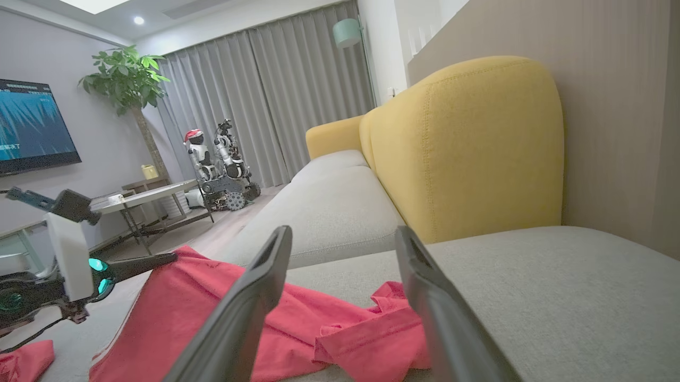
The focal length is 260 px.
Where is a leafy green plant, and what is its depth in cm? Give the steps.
Position in the image: (125, 80)
Opposite edges: (116, 49), (131, 108)
Size in pixels = √((131 - 116)² + (108 - 49)²) = 61 px
Physical size ≈ 60.8 cm
Distance = focal length · physical size / size in pixels = 260 · 60.8 / 61 = 259.1 cm
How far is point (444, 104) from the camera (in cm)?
50.8
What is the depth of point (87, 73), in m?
2.587
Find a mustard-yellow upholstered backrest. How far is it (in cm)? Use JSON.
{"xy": [462, 143], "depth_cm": 51.5}
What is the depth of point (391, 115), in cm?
81.9
